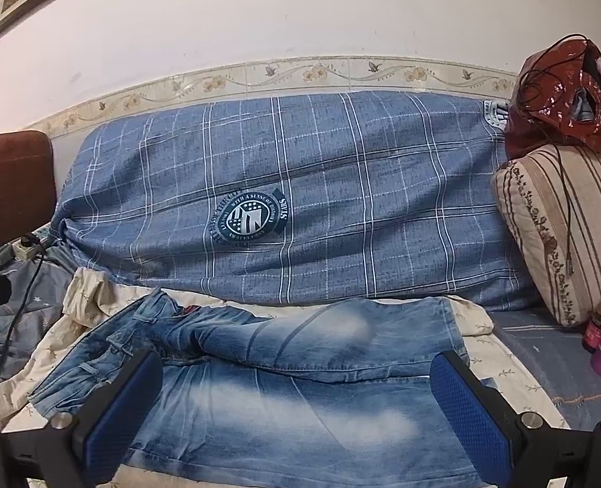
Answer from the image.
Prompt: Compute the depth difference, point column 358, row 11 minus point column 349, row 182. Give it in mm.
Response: 171 millimetres

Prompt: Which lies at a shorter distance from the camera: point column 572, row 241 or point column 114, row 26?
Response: Point column 572, row 241

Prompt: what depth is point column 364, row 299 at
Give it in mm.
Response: 535 millimetres

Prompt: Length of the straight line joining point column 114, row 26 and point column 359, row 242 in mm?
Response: 1154 millimetres

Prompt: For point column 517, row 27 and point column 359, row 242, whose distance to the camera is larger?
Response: Point column 517, row 27

